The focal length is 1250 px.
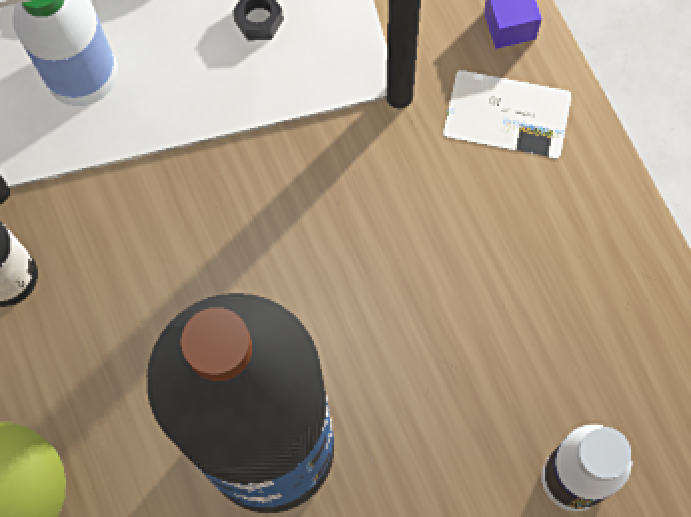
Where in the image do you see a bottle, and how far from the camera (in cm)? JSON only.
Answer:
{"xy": [66, 46], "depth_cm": 83.6}

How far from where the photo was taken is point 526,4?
907mm

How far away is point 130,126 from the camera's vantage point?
91.3cm

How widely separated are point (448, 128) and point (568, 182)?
9.5 cm

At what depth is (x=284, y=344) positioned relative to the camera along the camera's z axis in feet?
1.972

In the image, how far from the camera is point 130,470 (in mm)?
844

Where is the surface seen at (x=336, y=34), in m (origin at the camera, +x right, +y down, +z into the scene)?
(-0.007, -0.167, 0.932)

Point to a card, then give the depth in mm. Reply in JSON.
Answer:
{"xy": [508, 114], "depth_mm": 916}

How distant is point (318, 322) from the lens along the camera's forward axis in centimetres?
87.2

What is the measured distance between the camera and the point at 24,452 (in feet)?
2.562

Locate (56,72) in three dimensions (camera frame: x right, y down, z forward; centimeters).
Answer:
(-20.0, -12.9, 86.6)

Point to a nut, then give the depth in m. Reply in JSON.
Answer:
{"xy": [256, 2], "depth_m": 0.931}

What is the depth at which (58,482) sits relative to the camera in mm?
795

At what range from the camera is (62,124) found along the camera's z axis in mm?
915
